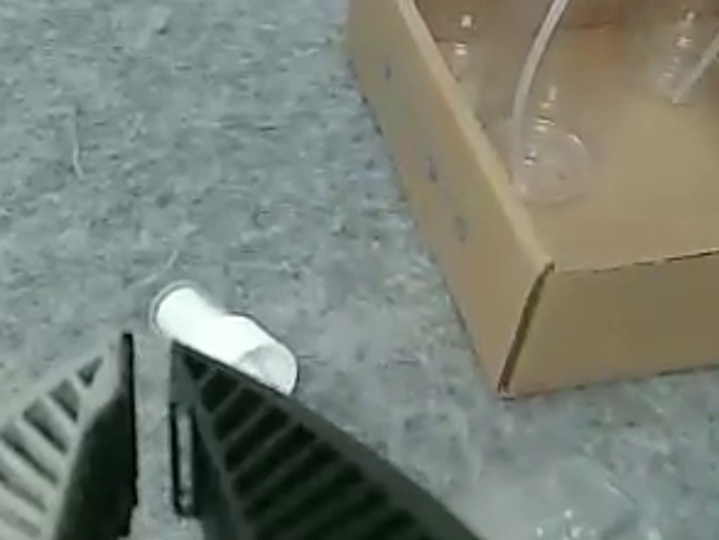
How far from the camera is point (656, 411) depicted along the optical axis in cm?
30.5

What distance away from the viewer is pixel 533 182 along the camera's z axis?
38.3 cm

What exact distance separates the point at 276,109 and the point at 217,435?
27.8 cm

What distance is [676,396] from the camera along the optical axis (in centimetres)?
30.9

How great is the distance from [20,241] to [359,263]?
0.102 metres

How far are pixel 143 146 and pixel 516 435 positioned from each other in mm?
154

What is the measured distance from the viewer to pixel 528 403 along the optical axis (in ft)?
0.994

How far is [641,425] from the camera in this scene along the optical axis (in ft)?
0.986

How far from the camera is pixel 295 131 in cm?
37.6

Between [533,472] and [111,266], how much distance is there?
13.2cm

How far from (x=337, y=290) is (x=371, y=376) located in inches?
1.26

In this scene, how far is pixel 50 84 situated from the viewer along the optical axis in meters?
0.377

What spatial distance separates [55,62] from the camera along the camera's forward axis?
15.19 inches

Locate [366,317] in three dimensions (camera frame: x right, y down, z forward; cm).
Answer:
(0.2, 1.4, 32.0)

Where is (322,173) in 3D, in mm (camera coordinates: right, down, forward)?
(-12, -32, 363)

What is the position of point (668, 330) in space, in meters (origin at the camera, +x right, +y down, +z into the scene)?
(0.081, 0.015, 0.302)

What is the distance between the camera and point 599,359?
0.303 meters
